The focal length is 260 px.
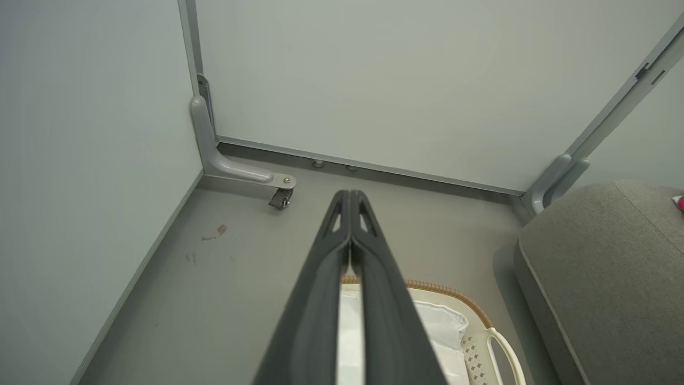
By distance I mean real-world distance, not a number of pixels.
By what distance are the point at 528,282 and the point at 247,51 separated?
777 millimetres

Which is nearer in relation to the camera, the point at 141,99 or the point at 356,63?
the point at 141,99

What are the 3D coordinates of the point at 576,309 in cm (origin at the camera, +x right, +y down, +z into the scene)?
(40.1, 21.8, 42.7)

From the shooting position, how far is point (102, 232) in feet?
1.033

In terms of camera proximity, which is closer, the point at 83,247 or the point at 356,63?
the point at 83,247

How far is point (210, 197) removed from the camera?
642mm

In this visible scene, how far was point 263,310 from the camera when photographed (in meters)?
0.484

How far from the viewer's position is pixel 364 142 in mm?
697

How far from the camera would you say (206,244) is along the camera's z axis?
1.810 feet

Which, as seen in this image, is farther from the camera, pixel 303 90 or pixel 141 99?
pixel 303 90

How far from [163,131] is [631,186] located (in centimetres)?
81.0

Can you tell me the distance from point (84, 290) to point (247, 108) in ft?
1.534

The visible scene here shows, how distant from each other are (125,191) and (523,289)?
76.6 cm

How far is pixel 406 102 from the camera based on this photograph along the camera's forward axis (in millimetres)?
620

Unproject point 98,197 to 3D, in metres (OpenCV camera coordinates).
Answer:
(-0.295, 0.017, 0.297)

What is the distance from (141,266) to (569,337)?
2.417ft

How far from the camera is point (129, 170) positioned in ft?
1.134

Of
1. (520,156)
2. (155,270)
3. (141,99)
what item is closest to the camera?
(141,99)

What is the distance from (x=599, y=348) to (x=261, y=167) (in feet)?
2.639

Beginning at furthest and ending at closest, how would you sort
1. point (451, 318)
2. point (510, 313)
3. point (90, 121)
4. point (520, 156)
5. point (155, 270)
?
point (520, 156), point (510, 313), point (155, 270), point (451, 318), point (90, 121)

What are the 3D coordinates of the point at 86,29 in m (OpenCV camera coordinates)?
(-0.257, -0.154, 0.239)

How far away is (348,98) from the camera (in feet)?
2.013

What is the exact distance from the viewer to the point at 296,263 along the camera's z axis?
1.855ft
